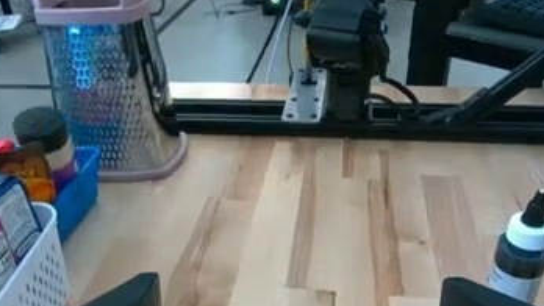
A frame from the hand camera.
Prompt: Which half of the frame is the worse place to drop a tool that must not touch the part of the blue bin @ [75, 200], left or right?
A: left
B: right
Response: A

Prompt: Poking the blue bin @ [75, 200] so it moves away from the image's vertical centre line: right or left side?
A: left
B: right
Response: B

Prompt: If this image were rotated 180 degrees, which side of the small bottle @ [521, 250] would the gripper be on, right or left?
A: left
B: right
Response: B

